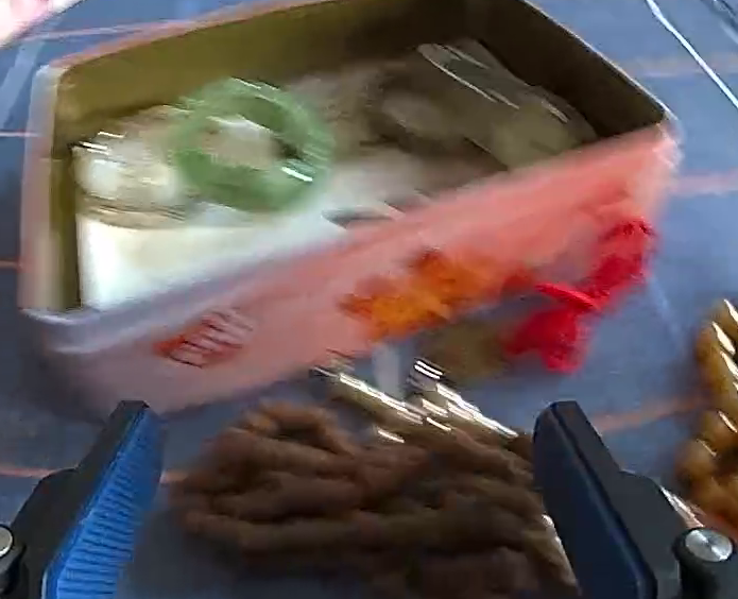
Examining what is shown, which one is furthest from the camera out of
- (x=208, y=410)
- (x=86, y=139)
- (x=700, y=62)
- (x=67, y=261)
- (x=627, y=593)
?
(x=700, y=62)

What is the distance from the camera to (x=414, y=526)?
13.3 cm

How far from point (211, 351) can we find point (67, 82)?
0.15 meters

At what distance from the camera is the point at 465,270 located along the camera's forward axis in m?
0.18

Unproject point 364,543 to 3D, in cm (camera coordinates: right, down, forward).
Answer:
(-0.1, 5.4, 13.7)

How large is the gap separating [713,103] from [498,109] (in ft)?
0.42

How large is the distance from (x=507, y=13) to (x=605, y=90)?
0.07 metres

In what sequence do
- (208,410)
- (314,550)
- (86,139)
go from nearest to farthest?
1. (314,550)
2. (208,410)
3. (86,139)

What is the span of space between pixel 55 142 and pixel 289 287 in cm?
12.9

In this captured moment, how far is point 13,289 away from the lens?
210 millimetres

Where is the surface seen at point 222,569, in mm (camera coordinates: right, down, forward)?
(-34, 66, 145)

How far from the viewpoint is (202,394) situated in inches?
6.99

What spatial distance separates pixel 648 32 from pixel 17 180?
0.32m

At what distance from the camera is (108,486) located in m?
0.09

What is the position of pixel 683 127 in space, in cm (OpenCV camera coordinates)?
(13.9, -7.2, 25.6)

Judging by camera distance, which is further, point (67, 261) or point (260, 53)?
point (260, 53)

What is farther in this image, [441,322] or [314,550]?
[441,322]

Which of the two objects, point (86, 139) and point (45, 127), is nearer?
point (45, 127)

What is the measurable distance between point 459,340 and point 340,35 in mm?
158

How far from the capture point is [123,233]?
22.7 cm

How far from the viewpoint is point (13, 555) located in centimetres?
6.9

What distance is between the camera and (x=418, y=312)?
186mm

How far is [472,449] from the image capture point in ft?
0.50
